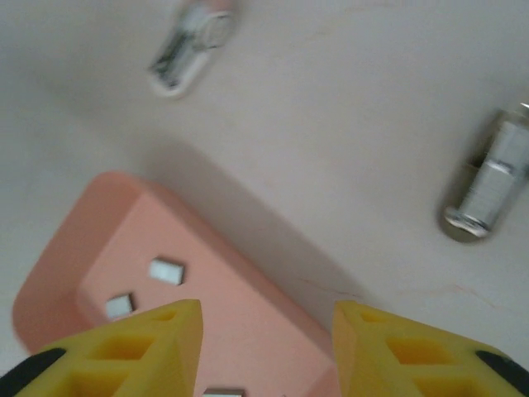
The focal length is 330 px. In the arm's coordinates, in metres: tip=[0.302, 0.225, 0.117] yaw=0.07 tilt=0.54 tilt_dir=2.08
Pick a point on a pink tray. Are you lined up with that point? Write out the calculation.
Pink tray: pixel (265, 349)
Where the gripper would land: (309, 257)
Offset right in the picture ≈ -0.025 m
Offset up in the picture ≈ -0.052 m
Picture right, in the arm's axes = (cos(yaw), sin(yaw)) = (cos(0.07), sin(0.07)) = (0.998, 0.070)
Picture up, in the arm's axes = (-sin(yaw), cos(yaw)) = (-0.070, 0.998)
Move = offset right × picture right + offset up × picture up = -0.025 × (0.998, 0.070) + (-0.052) × (-0.070, 0.998) = (-0.021, -0.054) m
Target = tip + move = (0.302, 0.225) + (-0.021, -0.054) = (0.281, 0.171) m
Distance to move = √((-0.021)² + (-0.054)²) = 0.058 m
Lined up (within 0.02 m)? 0.058 ≥ 0.02, so no
